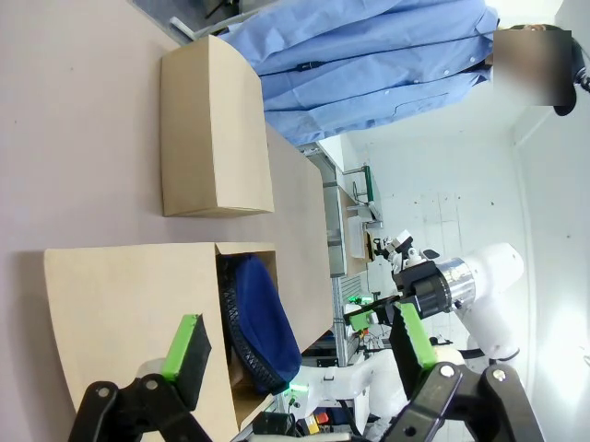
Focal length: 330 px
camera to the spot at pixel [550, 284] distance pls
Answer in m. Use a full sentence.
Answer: The distance from the camera to the spot at pixel [550, 284] is 2.48 meters.
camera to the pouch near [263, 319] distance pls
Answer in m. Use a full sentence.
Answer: The distance from the camera to the pouch near [263, 319] is 0.48 meters.
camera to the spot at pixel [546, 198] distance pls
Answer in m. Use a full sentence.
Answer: The distance from the camera to the spot at pixel [546, 198] is 2.54 meters.
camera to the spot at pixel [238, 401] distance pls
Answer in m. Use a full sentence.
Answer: The distance from the camera to the spot at pixel [238, 401] is 0.44 meters.
